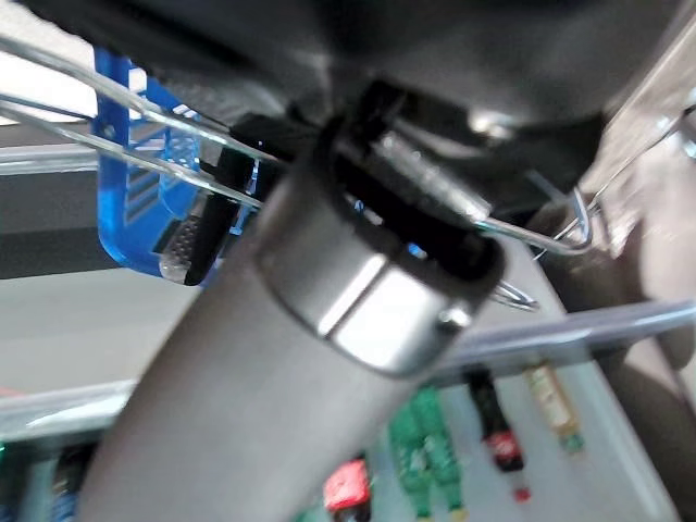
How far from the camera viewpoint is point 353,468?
0.436m

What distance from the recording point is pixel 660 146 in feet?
2.550

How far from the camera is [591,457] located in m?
0.666

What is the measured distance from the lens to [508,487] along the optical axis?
2.078 feet

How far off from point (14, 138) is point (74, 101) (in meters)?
0.143

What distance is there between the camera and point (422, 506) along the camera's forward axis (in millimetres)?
582

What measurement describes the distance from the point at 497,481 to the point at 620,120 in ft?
2.588

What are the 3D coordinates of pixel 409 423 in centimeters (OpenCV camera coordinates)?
(10.8, 28.6, 63.2)

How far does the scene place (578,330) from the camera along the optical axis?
1.675 feet

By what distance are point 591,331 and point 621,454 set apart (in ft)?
1.223

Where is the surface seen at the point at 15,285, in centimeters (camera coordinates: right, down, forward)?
(-76.5, 2.5, 73.1)

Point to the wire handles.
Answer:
(129, 156)

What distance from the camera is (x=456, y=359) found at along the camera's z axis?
0.482 metres

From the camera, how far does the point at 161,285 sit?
77.3cm

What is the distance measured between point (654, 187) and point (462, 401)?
0.707 meters
